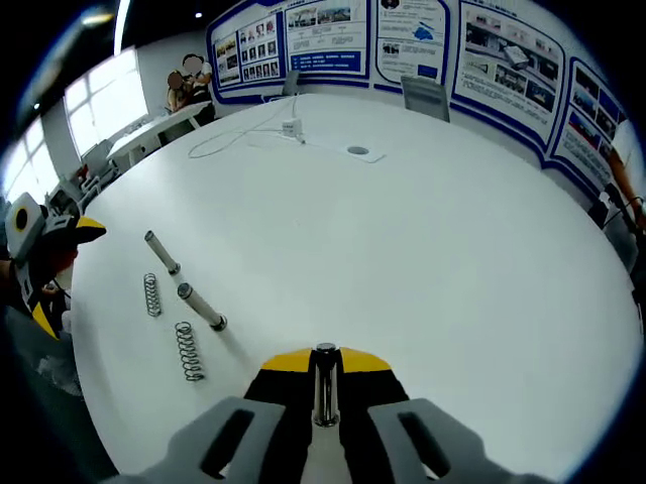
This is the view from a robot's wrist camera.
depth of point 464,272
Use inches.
7.4 inches

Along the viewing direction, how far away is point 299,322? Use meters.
0.162 meters

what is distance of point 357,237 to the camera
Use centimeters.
22.2 centimeters

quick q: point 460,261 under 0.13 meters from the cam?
No

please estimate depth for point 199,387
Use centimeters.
12.0 centimeters

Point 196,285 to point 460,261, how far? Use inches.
10.9 inches

